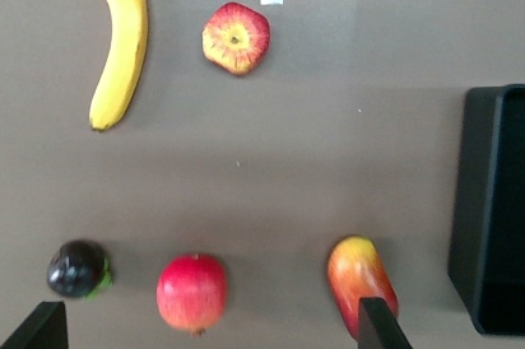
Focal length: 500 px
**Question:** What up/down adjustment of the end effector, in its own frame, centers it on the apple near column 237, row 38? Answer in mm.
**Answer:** It's 117 millimetres up in the gripper's frame.

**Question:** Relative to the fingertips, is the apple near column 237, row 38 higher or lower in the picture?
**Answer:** The apple near column 237, row 38 is higher in the picture.

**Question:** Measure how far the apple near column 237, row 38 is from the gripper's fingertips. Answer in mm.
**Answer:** I estimate 349 millimetres.

